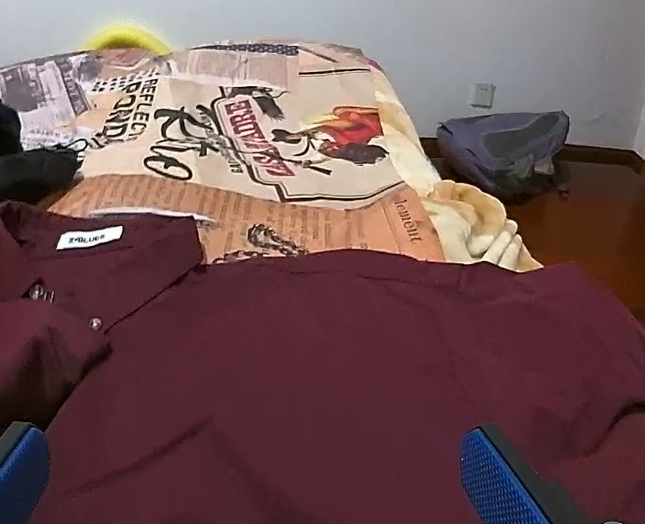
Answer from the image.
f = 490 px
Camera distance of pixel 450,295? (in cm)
28.7

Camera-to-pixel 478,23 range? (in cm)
148.9

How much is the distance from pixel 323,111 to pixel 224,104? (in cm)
15.0

